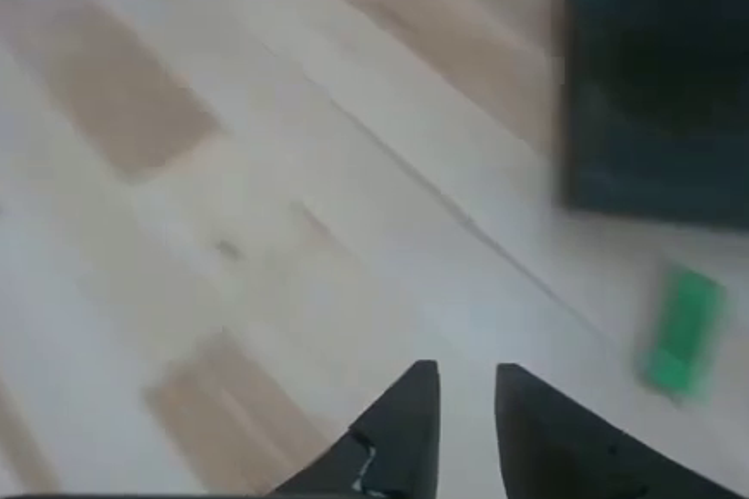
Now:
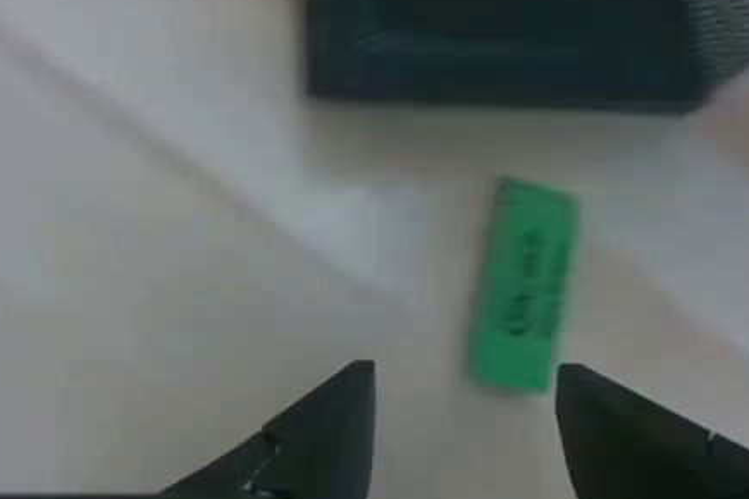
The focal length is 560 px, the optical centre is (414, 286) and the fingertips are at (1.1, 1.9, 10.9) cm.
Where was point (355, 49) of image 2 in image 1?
[588, 177]
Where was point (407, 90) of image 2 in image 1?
[616, 210]
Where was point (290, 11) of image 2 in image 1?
[548, 160]
